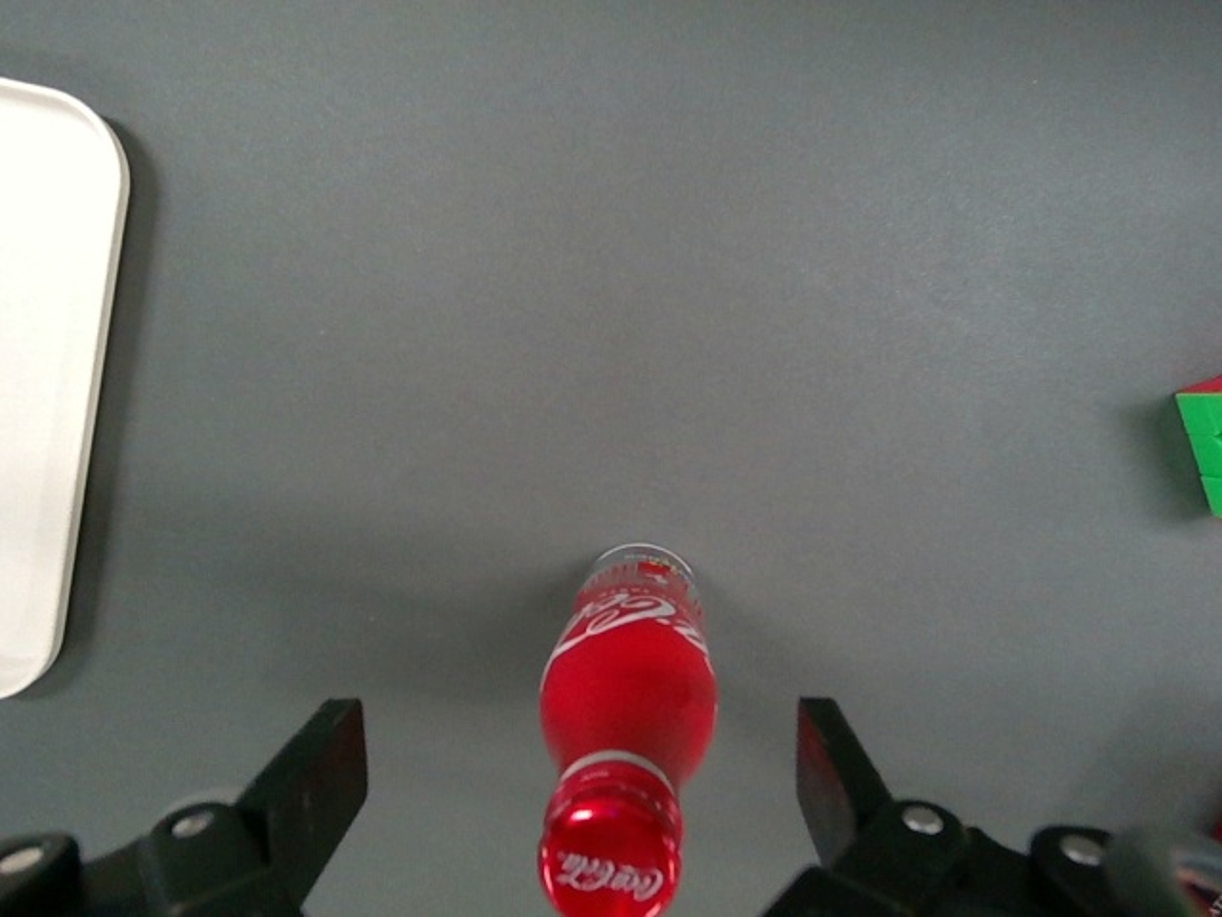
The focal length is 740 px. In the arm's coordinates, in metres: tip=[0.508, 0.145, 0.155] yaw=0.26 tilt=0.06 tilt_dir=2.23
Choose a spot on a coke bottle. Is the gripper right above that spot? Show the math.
Coke bottle: pixel (631, 696)
Where the gripper would land: (594, 623)
Offset right in the picture ≈ 0.011 m
Offset up in the picture ≈ -0.009 m
Picture right, in the arm's axes = (cos(yaw), sin(yaw)) = (cos(0.26), sin(0.26)) = (0.966, 0.257)
Picture up, in the arm's axes = (-sin(yaw), cos(yaw)) = (-0.257, 0.966)
Move = offset right × picture right + offset up × picture up = 0.011 × (0.966, 0.257) + (-0.009) × (-0.257, 0.966) = (0.013, -0.006) m
New position = tip + move = (0.508, 0.145) + (0.013, -0.006) = (0.521, 0.139) m
Length of the move = √(0.013² + (-0.006)²) = 0.014 m
Lined up (within 0.02 m)? 0.014 < 0.02, so yes
